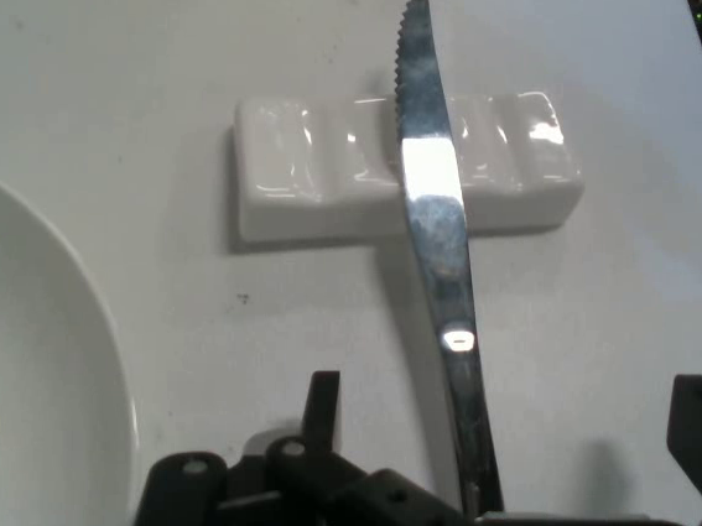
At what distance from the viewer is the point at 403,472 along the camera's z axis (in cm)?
19.6

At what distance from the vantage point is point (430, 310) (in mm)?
206

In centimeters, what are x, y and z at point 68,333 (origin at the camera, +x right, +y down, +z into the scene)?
(-7.0, 1.8, 18.9)

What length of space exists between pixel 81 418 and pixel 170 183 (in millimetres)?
73

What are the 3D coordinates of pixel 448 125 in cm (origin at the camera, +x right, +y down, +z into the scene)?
(2.8, -4.0, 21.7)

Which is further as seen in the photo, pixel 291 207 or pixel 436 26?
pixel 436 26

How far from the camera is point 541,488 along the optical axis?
7.84 inches

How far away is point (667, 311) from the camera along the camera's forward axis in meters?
0.225

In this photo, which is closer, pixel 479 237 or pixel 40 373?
pixel 40 373

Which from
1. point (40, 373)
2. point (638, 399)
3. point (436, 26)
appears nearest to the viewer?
point (40, 373)

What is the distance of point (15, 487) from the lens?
0.591 feet

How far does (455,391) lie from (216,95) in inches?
4.67

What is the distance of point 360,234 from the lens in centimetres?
22.1

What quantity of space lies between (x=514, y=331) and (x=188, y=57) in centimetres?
13.4

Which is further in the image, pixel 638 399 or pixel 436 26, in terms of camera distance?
pixel 436 26

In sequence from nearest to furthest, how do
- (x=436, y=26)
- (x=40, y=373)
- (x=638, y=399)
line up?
(x=40, y=373) < (x=638, y=399) < (x=436, y=26)

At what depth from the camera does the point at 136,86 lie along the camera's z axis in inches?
9.26

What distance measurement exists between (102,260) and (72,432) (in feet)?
0.161

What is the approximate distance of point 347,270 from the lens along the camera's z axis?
0.217m

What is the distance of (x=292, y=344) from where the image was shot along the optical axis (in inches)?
8.11

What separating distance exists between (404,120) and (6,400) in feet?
0.421

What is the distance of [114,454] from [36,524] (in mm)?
23

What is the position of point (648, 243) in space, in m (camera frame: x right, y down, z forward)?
(0.093, -0.006, 0.235)
